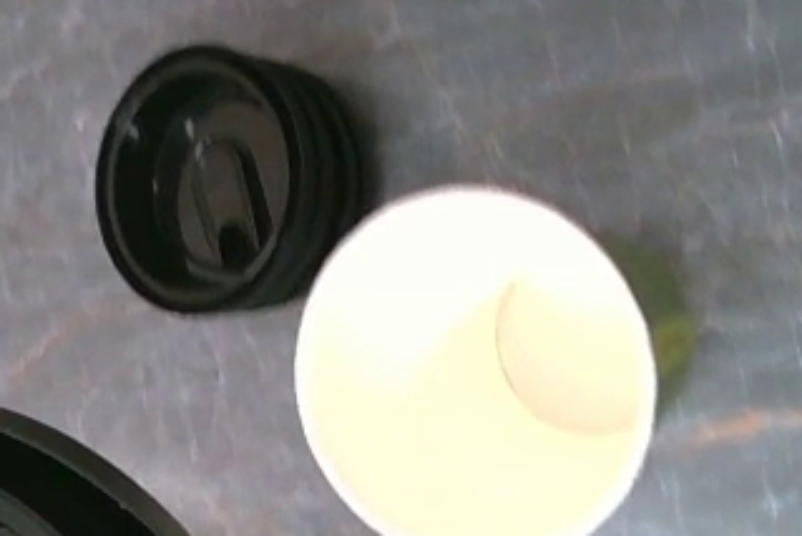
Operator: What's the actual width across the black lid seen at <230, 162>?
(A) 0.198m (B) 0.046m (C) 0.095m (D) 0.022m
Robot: C
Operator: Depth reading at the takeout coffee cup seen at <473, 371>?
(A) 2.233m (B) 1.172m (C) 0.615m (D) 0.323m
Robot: D
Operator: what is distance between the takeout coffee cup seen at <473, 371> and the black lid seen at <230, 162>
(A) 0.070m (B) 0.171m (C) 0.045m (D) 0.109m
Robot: D
